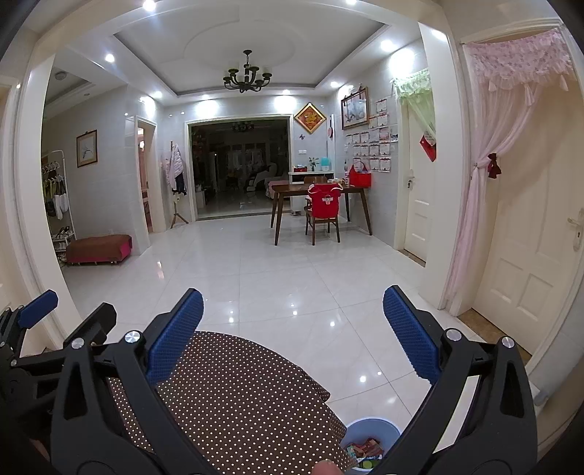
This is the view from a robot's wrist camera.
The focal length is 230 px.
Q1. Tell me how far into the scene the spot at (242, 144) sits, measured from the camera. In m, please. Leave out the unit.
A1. 5.21

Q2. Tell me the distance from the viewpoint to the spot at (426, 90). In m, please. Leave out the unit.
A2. 1.61

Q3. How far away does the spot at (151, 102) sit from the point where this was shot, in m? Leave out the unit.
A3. 2.96

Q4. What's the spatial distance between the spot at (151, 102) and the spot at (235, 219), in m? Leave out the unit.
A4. 2.82

